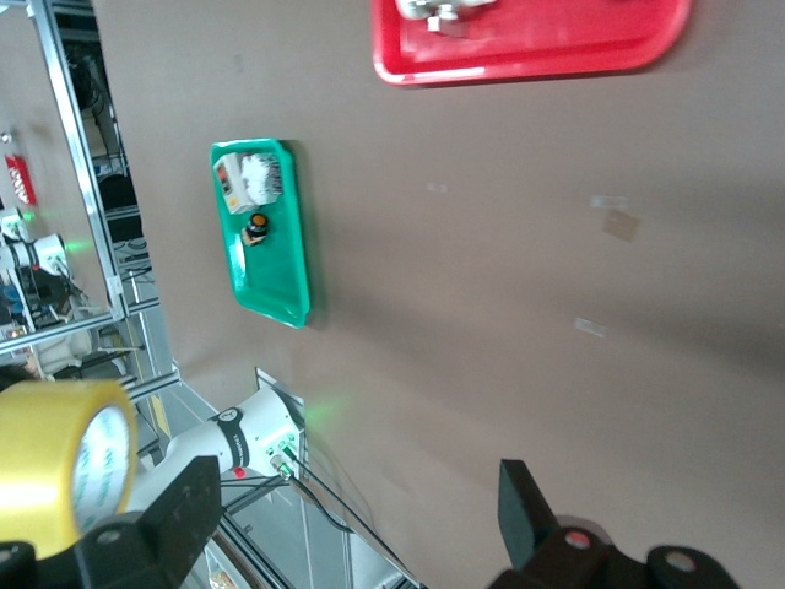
how far left or right do the fingers have to go to be in line with the tape @ x=66, y=432 17.8 centimetres left
how far left or right do the fingers have to go to be in line with the red tray @ x=519, y=39 13.4 centimetres right
Homework: given the wrist camera view, must the robot's hand move up or down to point directly at the red tray @ x=519, y=39? up
How much more must the gripper move forward for its fingers to be level with the red tray @ x=519, y=39? 32.7 centimetres
